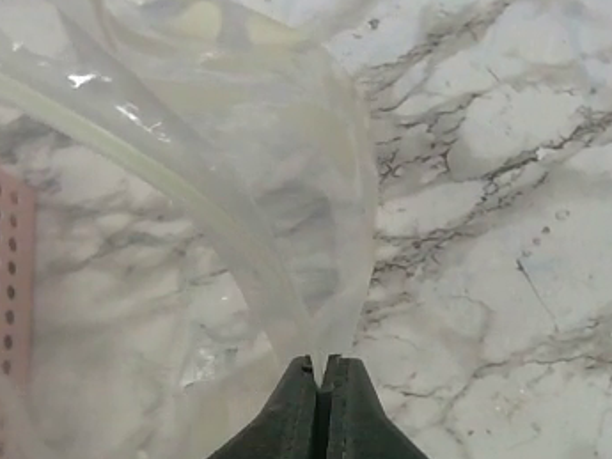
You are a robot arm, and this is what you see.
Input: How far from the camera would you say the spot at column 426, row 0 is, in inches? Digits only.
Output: 16.9
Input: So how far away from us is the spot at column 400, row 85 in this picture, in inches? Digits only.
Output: 16.4
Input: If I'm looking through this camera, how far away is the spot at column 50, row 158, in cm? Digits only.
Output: 47.3
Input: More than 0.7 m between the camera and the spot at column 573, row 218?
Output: no
